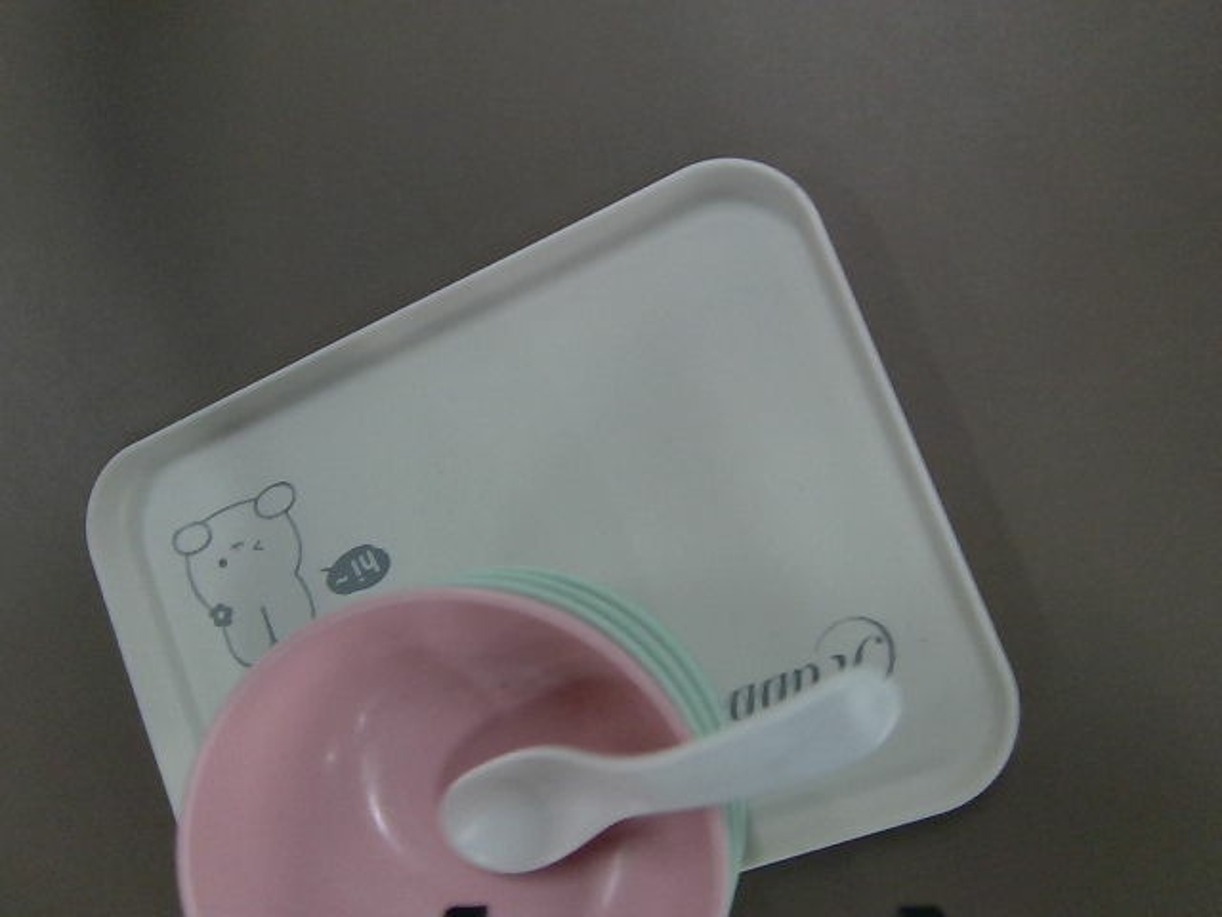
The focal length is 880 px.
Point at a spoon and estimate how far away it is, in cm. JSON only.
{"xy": [527, 807], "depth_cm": 24.4}
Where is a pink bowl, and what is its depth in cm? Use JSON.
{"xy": [329, 759], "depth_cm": 24.8}
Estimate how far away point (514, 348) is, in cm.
31.8
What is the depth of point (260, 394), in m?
0.342
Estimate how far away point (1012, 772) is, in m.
0.274
